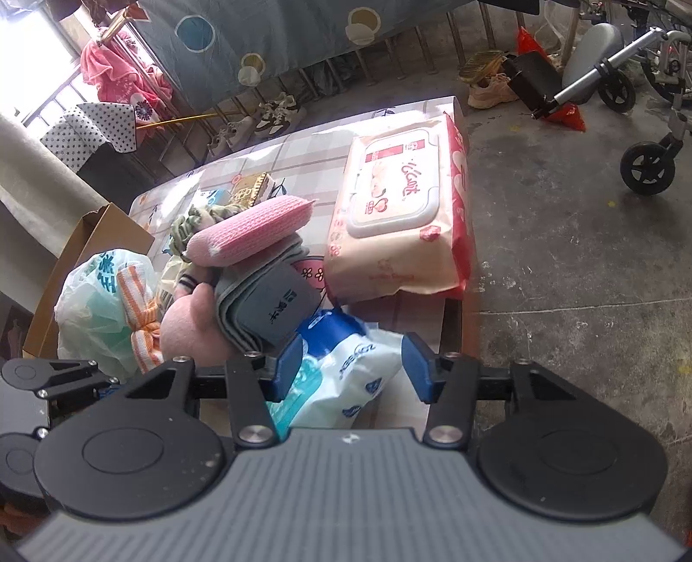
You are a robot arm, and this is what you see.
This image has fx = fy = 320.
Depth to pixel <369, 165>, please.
29.8 centimeters
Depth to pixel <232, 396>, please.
7.1 centimeters
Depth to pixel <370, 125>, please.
42.6 centimeters
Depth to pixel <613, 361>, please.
50.2 centimeters
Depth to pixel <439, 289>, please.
22.7 centimeters
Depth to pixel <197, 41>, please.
123.3 centimeters
